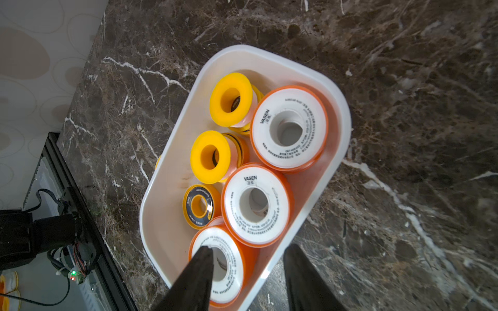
Quick one: is the sealing tape under 10 cm wide?
A) No
B) Yes
B
Camera-to-sealing tape range?
A) 16.9 cm
B) 3.6 cm
C) 7.8 cm
D) 1.7 cm
A
